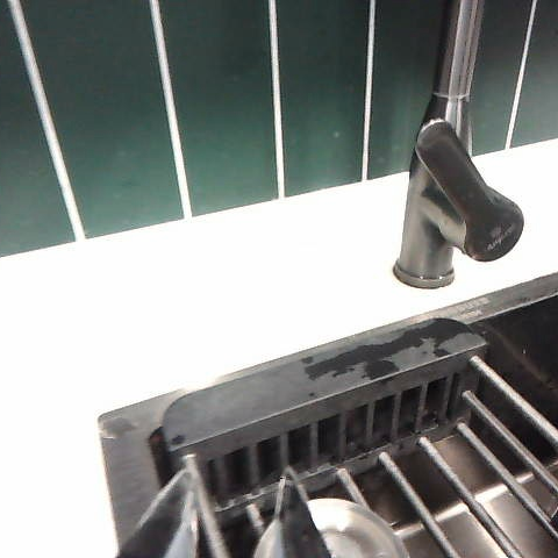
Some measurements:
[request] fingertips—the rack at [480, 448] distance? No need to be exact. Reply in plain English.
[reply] Close to 31 centimetres.
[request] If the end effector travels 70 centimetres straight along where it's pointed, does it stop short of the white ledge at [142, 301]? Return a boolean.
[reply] False
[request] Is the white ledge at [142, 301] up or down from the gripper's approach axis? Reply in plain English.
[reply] Go down.
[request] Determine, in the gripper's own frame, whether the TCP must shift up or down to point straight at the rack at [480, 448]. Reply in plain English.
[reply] Go down.
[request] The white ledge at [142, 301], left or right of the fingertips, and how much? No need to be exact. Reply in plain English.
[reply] Estimate: 11 centimetres left.
